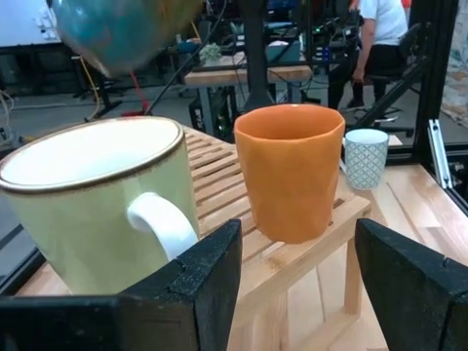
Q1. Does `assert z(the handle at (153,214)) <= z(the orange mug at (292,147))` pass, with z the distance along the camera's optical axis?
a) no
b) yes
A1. b) yes

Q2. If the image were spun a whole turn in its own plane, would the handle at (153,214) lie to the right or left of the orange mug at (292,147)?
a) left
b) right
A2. a) left

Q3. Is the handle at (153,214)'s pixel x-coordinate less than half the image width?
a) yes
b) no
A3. a) yes

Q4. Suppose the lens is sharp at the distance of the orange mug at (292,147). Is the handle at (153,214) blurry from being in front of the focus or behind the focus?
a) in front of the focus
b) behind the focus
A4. a) in front of the focus

